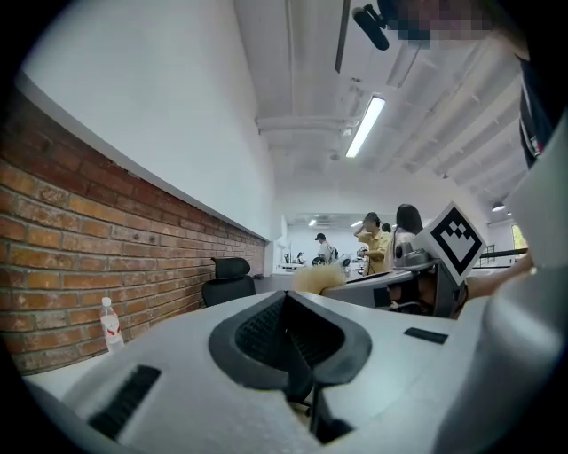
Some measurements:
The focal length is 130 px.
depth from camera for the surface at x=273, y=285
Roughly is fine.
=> Around 6 ft.
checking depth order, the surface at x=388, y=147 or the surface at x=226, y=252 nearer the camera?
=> The surface at x=226, y=252.
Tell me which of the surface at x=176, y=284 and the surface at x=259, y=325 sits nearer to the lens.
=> The surface at x=259, y=325.
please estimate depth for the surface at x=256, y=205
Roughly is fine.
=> Around 6 ft.
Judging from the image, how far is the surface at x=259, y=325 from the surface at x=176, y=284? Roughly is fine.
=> Around 3 ft.
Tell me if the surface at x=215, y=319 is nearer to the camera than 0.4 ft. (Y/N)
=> Y.
